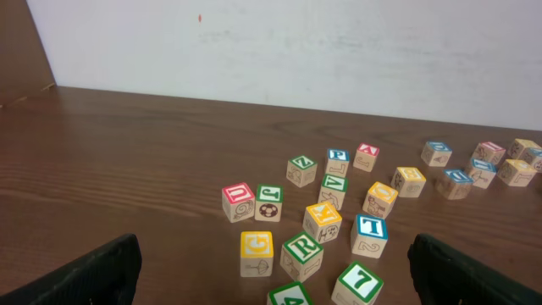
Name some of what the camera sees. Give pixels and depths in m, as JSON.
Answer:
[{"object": "yellow-topped cube", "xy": [256, 244], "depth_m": 0.258}]

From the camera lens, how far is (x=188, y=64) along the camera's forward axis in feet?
1.930

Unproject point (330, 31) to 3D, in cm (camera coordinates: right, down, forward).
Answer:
(11.2, -23.5, 53.2)

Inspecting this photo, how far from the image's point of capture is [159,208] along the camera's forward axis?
1.079 ft

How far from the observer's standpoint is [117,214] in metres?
0.316

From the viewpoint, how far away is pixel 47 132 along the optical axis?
457 millimetres

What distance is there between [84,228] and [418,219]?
0.392 metres

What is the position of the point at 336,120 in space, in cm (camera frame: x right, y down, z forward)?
(13.2, -6.7, 57.3)

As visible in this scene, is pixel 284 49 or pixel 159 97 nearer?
pixel 284 49

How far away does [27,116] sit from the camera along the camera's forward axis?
0.501 meters

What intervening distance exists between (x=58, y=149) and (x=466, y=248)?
571 millimetres

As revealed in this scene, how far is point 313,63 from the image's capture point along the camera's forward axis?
0.566 metres

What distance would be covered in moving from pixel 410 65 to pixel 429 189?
0.282m

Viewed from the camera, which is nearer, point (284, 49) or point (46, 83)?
point (284, 49)

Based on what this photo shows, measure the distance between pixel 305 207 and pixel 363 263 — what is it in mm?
96

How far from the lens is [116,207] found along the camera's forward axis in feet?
1.067

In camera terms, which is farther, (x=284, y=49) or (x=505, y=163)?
(x=284, y=49)

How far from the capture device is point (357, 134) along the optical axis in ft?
1.729
